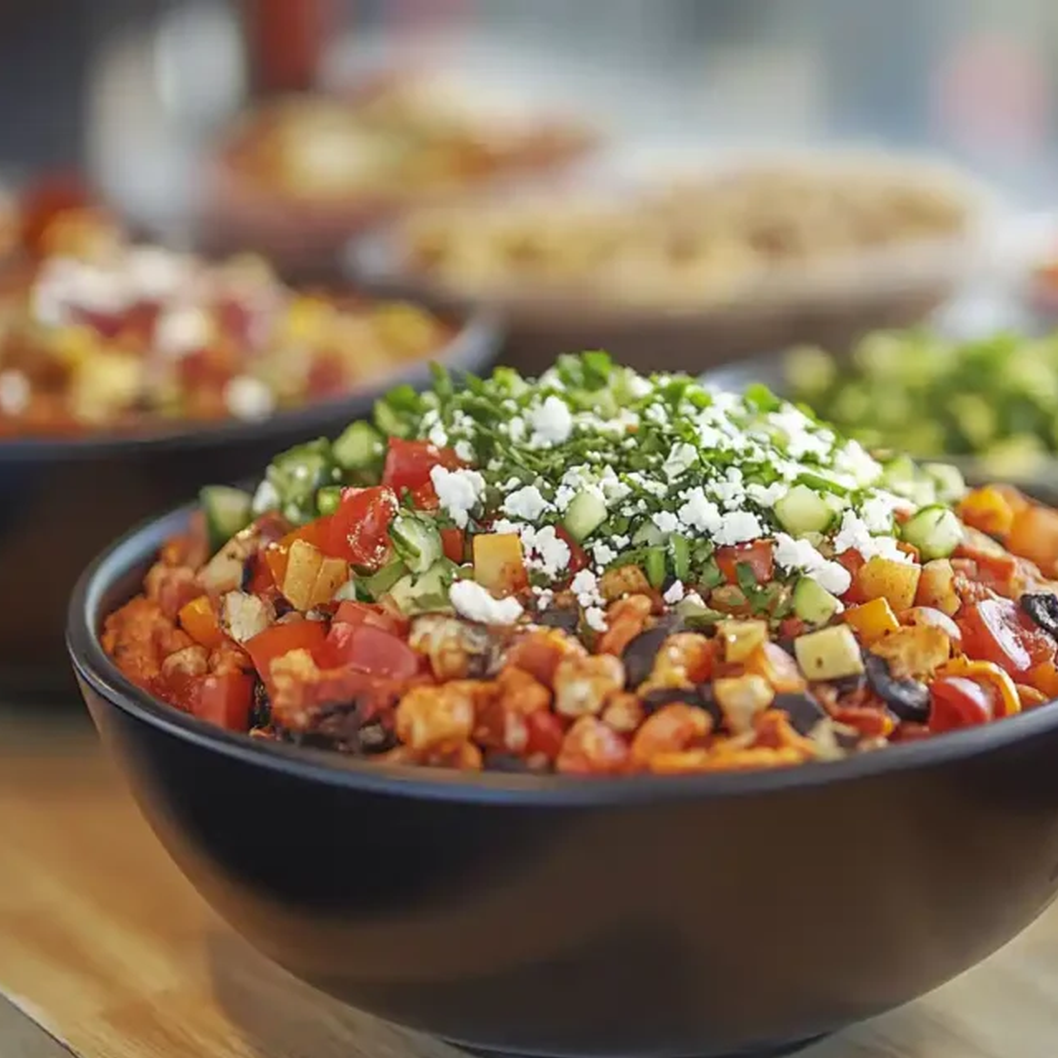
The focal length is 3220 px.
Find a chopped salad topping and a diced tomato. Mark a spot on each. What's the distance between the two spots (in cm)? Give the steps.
Chopped salad topping: at (619, 582), depth ≈ 54.1 cm
Diced tomato: at (367, 652), depth ≈ 53.1 cm
Difference in the image plane ≈ 4.3 cm
Depth difference = 54.1 - 53.1 = 1.0 cm
Straight-line distance = √(difference in the image plane² + depth difference²) = √(4.3² + 1.0²) = 4.4 cm
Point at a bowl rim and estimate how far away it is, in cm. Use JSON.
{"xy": [590, 787], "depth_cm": 49.7}
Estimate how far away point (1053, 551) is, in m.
0.594
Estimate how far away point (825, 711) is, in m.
0.521
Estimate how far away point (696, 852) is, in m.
0.498
